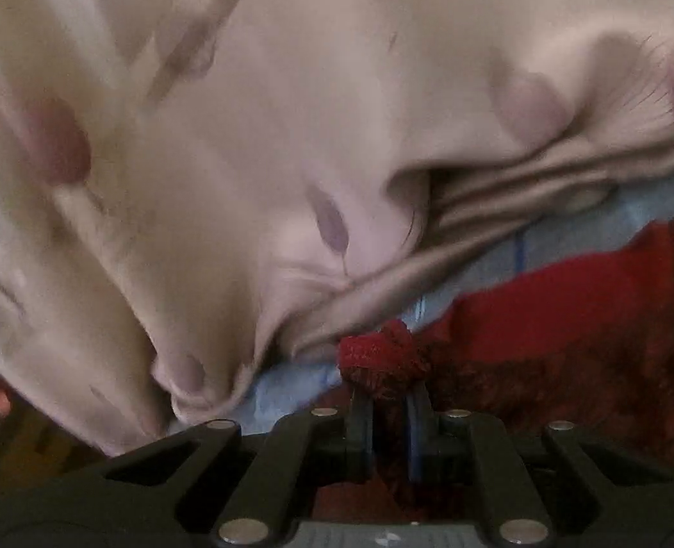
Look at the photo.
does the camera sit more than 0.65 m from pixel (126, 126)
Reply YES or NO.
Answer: NO
